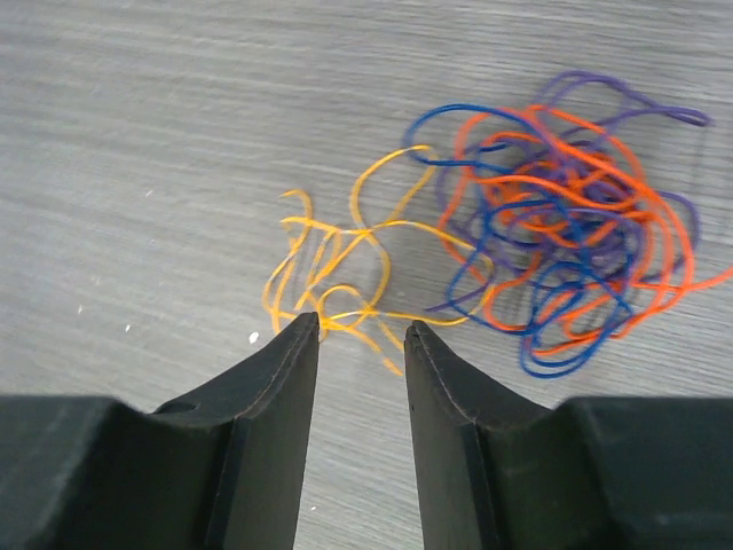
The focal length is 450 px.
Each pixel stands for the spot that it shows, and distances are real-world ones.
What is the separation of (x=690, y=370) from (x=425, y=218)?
0.126 meters

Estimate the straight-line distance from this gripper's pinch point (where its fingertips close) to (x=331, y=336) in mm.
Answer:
75

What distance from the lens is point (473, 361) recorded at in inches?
8.08

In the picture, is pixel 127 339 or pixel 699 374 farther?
pixel 127 339

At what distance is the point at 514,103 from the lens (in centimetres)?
18.7

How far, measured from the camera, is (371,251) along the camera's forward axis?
0.211 m

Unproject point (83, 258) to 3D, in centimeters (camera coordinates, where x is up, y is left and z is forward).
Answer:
(0.9, 16.4, 25.5)

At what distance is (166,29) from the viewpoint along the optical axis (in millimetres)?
224

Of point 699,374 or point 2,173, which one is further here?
point 2,173

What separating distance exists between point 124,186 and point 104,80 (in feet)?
0.185

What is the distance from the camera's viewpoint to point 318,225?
0.216 metres

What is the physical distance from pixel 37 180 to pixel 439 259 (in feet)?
0.772

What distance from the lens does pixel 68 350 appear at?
267 millimetres

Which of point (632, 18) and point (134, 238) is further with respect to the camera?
point (134, 238)

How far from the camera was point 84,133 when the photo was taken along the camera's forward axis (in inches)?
9.64

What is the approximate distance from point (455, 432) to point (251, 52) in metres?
0.209

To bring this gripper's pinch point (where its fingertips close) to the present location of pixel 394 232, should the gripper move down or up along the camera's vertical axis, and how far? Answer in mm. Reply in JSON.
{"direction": "up", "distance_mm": 38}

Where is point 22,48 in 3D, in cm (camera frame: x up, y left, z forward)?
(12.6, 19.3, 24.8)

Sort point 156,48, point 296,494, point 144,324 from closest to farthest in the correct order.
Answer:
1. point 296,494
2. point 156,48
3. point 144,324

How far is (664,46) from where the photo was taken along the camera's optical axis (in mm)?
171

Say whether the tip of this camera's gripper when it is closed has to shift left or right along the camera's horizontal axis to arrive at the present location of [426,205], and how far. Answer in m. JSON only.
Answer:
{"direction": "right", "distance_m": 0.029}

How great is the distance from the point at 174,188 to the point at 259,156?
0.170ft

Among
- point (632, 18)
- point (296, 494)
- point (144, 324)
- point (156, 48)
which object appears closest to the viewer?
point (296, 494)

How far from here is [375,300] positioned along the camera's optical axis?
0.214 metres

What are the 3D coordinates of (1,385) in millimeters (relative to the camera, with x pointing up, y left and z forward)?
(-71, 235, 285)

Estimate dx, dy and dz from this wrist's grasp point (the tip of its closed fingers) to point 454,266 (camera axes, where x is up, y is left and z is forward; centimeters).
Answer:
(2.2, -4.1, 5.3)

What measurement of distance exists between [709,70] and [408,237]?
5.19 inches
